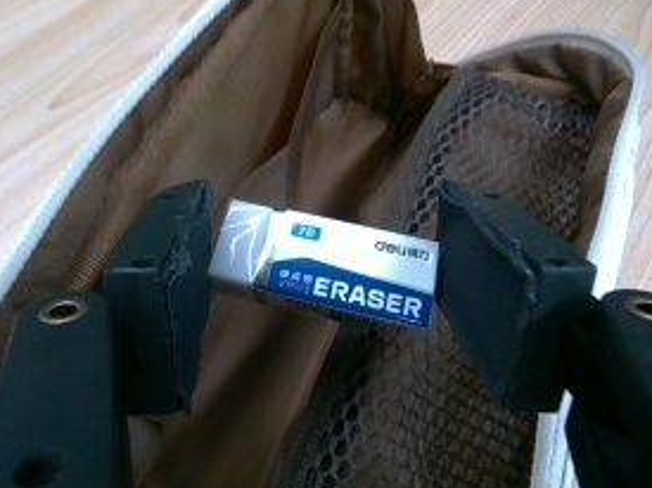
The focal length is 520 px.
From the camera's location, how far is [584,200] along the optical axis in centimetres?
13.4

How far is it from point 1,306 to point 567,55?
17.0 cm

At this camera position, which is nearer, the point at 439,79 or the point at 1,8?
the point at 439,79

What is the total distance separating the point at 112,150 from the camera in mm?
93

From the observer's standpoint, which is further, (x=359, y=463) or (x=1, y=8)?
(x=1, y=8)

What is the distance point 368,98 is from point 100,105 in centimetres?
11.7

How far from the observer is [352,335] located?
0.438ft

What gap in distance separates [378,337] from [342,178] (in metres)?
0.097

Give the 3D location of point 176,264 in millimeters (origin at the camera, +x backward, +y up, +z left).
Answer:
(-77, -3, 23)

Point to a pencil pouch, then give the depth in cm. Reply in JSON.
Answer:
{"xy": [143, 129], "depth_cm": 9.9}

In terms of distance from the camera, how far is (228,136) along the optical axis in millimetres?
132

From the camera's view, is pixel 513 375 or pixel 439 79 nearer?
pixel 513 375

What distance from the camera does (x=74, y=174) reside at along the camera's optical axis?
0.088 metres

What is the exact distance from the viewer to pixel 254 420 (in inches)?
6.78

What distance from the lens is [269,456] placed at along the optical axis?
16.9 centimetres

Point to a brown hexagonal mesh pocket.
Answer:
(499,138)

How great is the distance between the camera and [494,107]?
6.43 inches

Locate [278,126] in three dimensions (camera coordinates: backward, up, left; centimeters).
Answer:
(-16.0, 3.7, 1.5)

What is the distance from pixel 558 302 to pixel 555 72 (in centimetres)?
12.3
